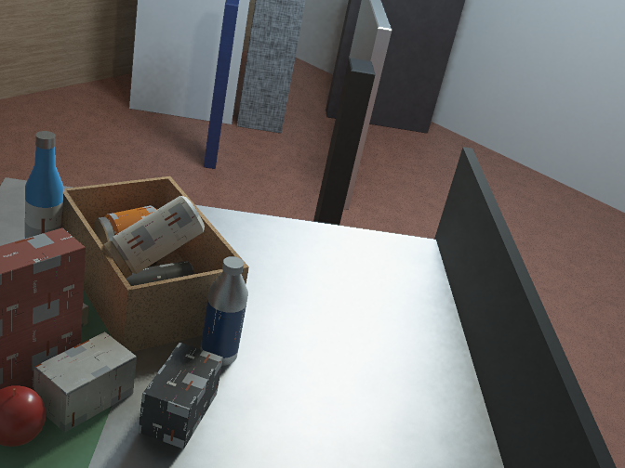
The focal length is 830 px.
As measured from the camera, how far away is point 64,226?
4.599ft

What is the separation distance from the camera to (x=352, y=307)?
146.5cm

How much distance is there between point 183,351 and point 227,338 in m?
0.090

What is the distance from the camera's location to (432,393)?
1308mm

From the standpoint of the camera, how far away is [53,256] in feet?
3.494

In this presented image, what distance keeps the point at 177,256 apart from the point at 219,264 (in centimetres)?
15.4

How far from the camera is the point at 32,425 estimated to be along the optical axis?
103.8 centimetres

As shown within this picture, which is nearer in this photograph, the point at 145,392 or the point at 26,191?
the point at 145,392

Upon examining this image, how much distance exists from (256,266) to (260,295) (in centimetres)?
8.8

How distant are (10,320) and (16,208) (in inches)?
20.58

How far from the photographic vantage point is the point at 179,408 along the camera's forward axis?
108.0cm

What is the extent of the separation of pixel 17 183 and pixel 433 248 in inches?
32.93

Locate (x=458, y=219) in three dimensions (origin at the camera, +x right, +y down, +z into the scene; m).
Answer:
(0.279, -0.028, 1.593)

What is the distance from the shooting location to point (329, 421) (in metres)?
1.212

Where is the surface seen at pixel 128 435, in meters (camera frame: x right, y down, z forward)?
(-0.247, 0.272, 1.116)

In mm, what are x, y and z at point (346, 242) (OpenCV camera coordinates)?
(67, 18, 1650)

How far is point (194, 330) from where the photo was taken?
1.307 metres

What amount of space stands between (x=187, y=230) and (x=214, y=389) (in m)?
0.252

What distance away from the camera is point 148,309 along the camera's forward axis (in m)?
1.230
